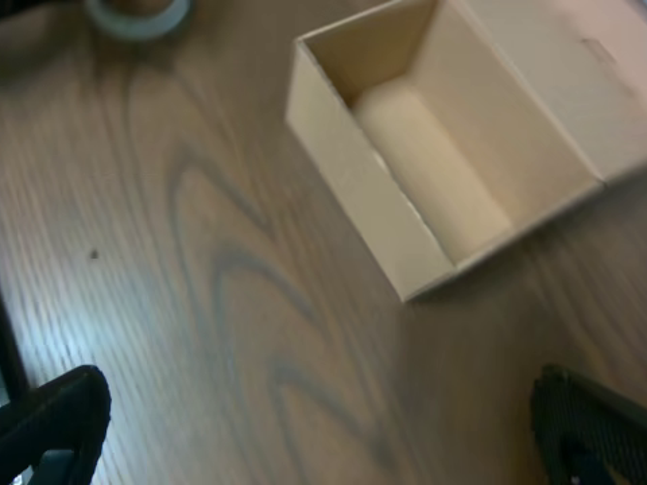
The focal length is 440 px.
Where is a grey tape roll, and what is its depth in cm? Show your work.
Pixel: (128, 27)
Edges: (93, 20), (182, 20)
Size in the image = 182 - 93 = 89 px
Actual size: about 8.5 cm
Depth = focal length * actual size / size in the image = 440 * 8.5 / 89 = 42.0 cm
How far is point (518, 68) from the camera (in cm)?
31.7
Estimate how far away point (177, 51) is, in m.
0.406
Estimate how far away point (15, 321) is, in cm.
31.6
